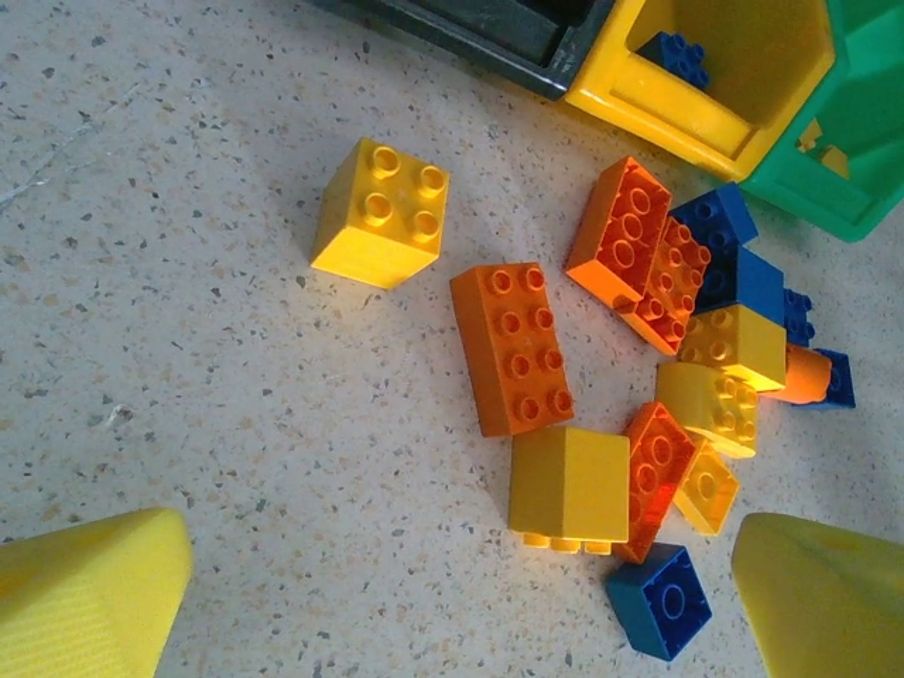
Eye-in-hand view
To pass between the orange lego at column 516, row 366 and the square yellow brick at column 732, row 339 without going around either, which side of the orange lego at column 516, row 366 should the fingers skim past, left or right?
right
Told to pick the object farther right in the photo, which should the robot choose: the yellow lego at column 384, row 198 or the square yellow brick at column 732, row 339?
the square yellow brick
With +z pointing forward from the camera, does the yellow lego at column 384, row 198 have the lesser z coordinate compared with the square yellow brick at column 732, row 339?
yes
